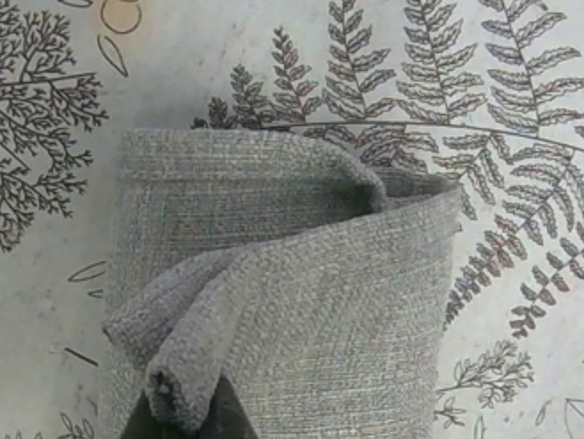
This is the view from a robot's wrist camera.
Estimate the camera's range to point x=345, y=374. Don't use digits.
Seventeen centimetres.
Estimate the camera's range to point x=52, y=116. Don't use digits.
Sixteen centimetres.
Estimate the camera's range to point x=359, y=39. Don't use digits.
Eighteen centimetres.
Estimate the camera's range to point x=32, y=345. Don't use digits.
Sixteen centimetres.
